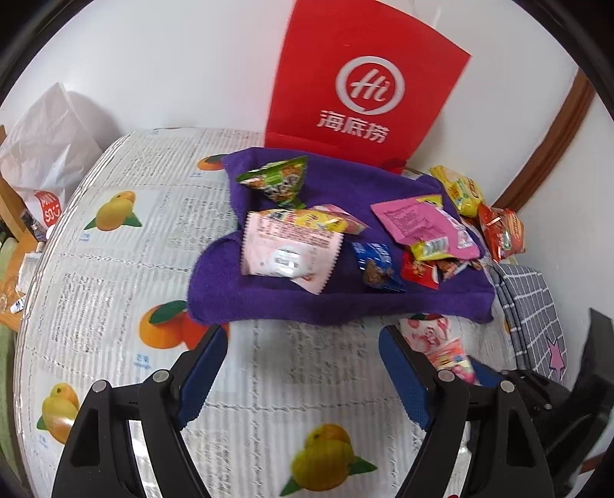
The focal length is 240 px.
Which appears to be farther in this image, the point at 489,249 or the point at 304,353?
the point at 489,249

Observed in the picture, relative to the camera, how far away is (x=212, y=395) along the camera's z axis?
0.155 metres

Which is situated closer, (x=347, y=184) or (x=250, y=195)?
(x=250, y=195)

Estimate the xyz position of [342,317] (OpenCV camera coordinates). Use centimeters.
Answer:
(3.4, 4.5, 20.1)

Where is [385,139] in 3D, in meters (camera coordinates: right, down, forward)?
(0.115, -0.178, 0.283)

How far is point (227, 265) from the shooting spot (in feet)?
0.581

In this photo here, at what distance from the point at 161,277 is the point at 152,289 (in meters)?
0.015

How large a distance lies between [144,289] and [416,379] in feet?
0.719

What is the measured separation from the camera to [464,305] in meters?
0.237

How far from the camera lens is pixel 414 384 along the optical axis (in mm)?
71

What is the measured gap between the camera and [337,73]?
20.3 centimetres

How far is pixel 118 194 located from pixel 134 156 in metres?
0.094

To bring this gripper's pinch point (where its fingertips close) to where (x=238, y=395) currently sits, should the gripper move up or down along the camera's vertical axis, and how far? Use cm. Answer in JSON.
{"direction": "down", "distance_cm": 6.7}

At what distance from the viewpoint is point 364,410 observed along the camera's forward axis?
0.176 meters

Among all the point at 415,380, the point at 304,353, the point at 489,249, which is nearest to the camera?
the point at 415,380

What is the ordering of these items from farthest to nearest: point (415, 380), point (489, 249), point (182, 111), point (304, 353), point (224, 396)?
point (489, 249), point (182, 111), point (304, 353), point (224, 396), point (415, 380)

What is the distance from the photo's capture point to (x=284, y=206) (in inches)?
10.26

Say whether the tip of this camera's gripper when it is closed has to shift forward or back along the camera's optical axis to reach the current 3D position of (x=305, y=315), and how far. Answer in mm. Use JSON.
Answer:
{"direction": "forward", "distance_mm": 64}

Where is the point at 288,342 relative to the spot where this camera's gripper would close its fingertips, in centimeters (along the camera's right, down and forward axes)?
(-1.3, 3.0, 6.3)

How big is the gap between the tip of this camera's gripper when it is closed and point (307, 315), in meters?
0.064

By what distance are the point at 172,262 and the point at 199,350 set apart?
0.493 ft

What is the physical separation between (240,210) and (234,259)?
56 mm

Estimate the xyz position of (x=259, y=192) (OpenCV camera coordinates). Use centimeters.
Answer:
(-4.7, -7.9, 24.3)

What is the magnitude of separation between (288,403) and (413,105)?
36.3 cm

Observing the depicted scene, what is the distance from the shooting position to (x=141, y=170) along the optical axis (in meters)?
0.258

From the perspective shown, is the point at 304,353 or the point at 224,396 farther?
the point at 304,353

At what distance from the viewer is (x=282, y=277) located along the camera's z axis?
0.639ft
